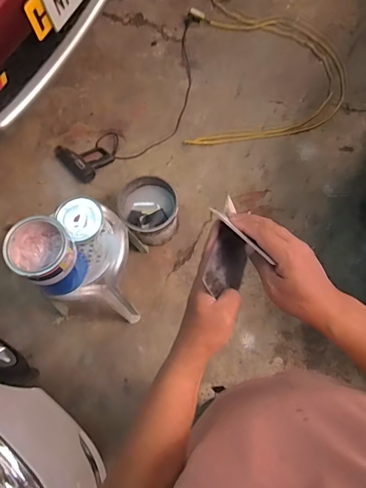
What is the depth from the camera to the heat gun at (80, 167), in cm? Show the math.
Edges: (56, 157), (114, 157)
True size across the view ~ 26.4 cm
Apparent size = 114 - 56 = 58 px
Focal length ~ 390 px
Distance = focal length * true size / apparent size = 390 * 26.4 / 58 = 177.5 cm
